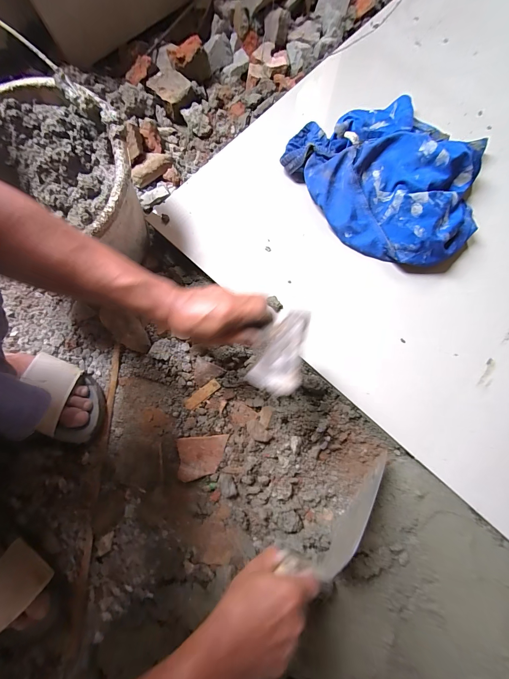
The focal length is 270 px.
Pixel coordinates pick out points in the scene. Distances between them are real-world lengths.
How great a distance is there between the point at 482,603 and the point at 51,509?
0.644m

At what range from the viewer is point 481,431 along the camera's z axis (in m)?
0.408

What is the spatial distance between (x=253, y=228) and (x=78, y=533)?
586mm

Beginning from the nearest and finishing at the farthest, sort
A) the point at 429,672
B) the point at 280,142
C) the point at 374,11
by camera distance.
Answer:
the point at 429,672, the point at 280,142, the point at 374,11

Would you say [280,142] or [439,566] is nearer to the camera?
[439,566]

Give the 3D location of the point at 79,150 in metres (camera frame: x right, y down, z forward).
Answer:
(-0.249, -0.268, 0.382)

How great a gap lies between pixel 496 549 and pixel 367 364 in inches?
11.97

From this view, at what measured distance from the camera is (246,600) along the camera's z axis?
26.5cm

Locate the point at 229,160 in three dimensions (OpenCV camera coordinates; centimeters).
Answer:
(-4.8, -34.4, 51.5)

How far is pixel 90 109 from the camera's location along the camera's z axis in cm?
34.7

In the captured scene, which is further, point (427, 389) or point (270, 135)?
point (270, 135)

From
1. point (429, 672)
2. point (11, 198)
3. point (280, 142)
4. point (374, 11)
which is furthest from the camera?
point (374, 11)

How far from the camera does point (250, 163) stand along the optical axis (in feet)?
1.672

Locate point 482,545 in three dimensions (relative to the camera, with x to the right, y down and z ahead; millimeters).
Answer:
(321, 290, 379)

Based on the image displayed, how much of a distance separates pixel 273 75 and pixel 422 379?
0.712m

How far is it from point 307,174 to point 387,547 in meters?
0.596

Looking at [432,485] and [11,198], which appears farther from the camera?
[432,485]

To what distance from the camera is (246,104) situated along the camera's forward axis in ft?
1.981

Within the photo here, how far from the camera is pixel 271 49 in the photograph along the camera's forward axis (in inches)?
25.09

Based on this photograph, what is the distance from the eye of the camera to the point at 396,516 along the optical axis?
1.280 feet

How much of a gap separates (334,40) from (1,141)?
700mm

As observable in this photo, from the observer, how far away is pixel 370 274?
0.464 metres

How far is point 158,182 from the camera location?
56.3cm
